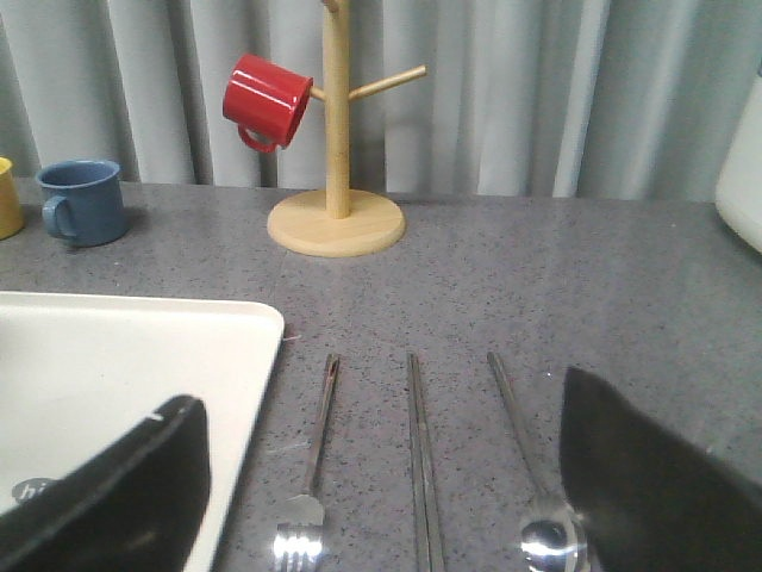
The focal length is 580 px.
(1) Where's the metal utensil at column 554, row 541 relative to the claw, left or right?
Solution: For the metal utensil at column 554, row 541, it's right.
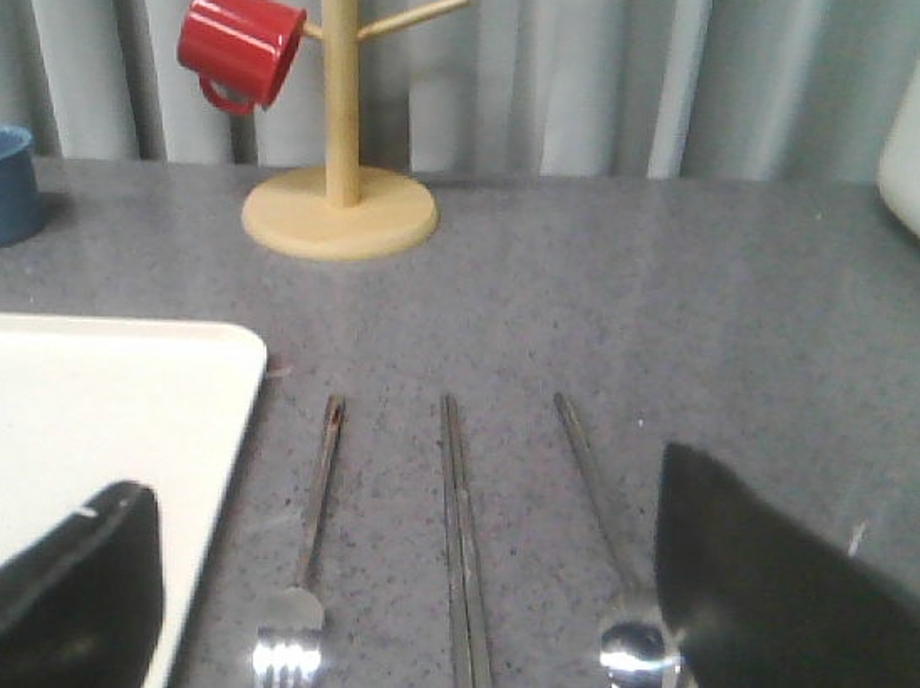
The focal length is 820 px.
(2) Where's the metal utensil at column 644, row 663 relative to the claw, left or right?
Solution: For the metal utensil at column 644, row 663, it's right.
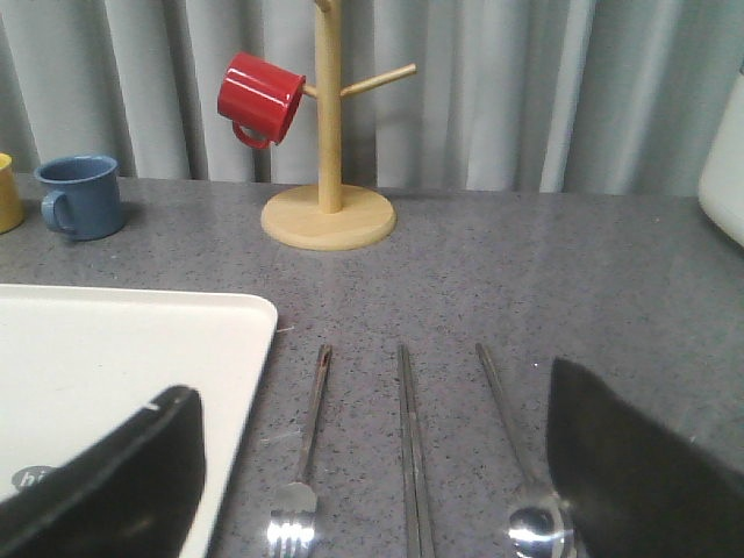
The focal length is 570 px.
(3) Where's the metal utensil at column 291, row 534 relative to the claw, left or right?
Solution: For the metal utensil at column 291, row 534, it's left.
